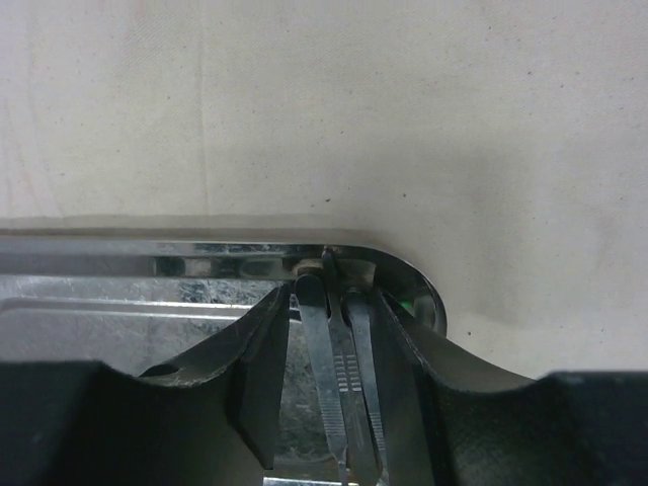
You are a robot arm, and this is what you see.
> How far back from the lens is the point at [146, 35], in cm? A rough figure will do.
About 12 cm.
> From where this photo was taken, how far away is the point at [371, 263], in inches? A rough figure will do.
Approximately 6 in.
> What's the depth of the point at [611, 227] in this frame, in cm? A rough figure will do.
Depth: 13 cm.
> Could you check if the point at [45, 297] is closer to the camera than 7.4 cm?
no
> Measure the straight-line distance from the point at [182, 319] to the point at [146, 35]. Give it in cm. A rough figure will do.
I'd say 11 cm.
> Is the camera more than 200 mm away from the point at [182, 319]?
no
